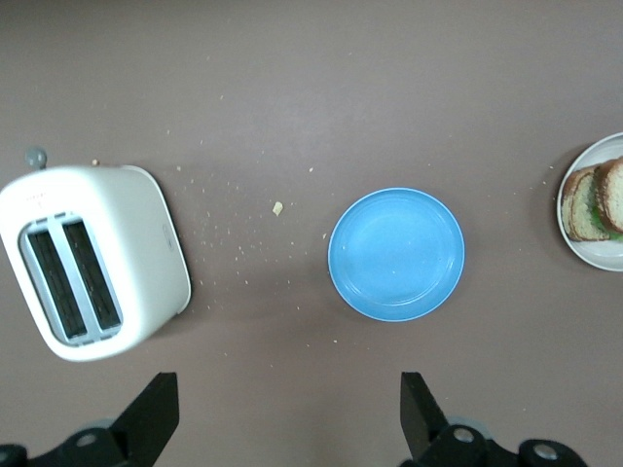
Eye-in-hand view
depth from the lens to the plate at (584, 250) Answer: 547 mm
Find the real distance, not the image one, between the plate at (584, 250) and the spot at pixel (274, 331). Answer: 478 mm
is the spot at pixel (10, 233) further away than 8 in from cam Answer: yes
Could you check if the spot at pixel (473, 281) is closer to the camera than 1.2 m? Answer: yes
